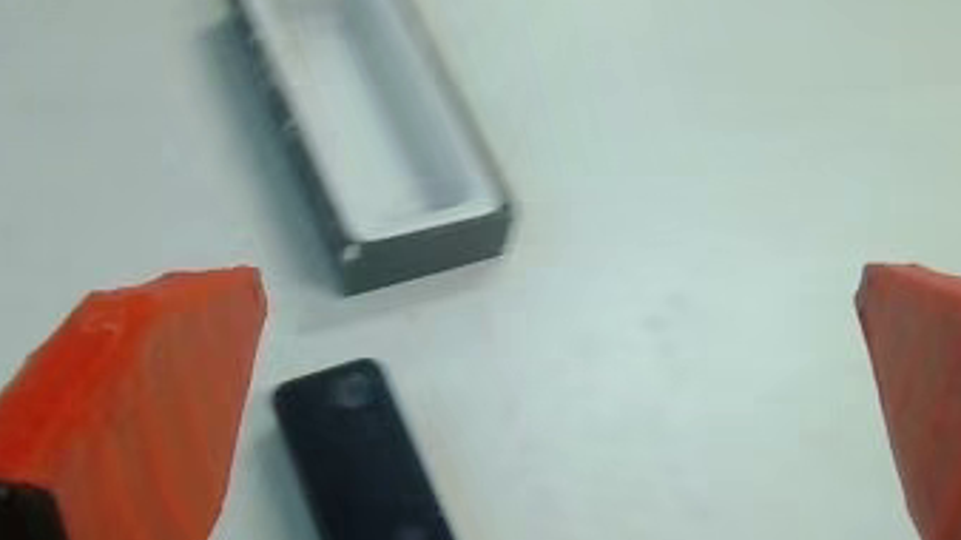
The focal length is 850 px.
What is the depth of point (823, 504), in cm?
23.0
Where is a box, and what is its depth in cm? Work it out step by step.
Pixel: (365, 112)
Opposite edges: (288, 138), (449, 74)
Size in pixels = √((449 - 288)² + (138 - 74)²) = 173 px
True size ≈ 4.8 cm
Distance from the camera = focal length × true size / size in pixels = 850 × 4.8 / 173 = 23.6 cm
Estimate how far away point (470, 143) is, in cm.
23.1
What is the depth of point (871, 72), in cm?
30.5
